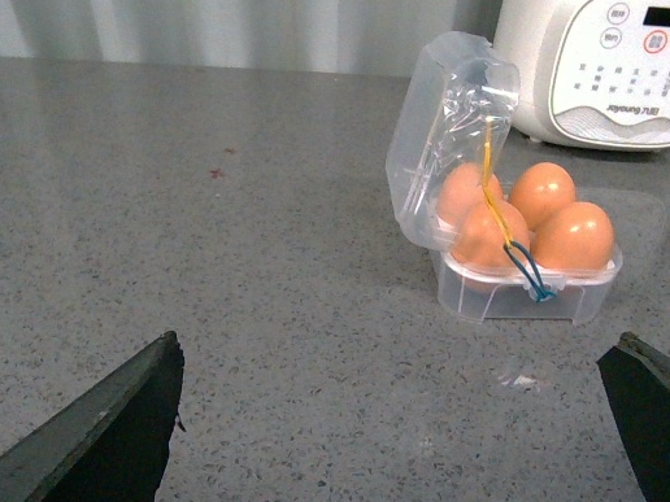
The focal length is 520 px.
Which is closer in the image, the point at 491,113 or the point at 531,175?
the point at 491,113

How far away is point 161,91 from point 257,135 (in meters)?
0.20

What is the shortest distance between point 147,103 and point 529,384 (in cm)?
51.2

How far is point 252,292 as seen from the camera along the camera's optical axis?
0.969 ft

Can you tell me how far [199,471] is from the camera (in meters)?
0.20

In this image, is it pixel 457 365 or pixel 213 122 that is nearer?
pixel 457 365

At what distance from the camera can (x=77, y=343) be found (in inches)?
10.14

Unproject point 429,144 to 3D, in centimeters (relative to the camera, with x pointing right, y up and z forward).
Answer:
(4.3, 4.9, 23.8)

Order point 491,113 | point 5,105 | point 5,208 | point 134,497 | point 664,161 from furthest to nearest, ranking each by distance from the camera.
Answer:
point 5,105 > point 664,161 > point 5,208 > point 491,113 > point 134,497

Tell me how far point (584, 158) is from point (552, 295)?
286mm

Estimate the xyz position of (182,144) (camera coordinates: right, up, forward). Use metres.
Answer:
(-0.141, 0.099, 0.481)

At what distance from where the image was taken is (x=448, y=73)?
0.22m

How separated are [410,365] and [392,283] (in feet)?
0.21

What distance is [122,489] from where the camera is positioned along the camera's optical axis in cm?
8.0

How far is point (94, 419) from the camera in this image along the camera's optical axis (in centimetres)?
7.5

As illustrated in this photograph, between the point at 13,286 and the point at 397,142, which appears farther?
the point at 13,286

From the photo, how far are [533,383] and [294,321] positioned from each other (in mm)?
122

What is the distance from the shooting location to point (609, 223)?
26.4 cm

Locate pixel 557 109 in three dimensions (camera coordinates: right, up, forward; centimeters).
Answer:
(19.9, 12.6, 45.3)

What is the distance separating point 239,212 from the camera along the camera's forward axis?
0.38 metres

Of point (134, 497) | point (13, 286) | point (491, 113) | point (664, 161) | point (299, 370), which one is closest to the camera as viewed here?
point (134, 497)

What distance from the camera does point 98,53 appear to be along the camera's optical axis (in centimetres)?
73.2

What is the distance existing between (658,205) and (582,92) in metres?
0.12
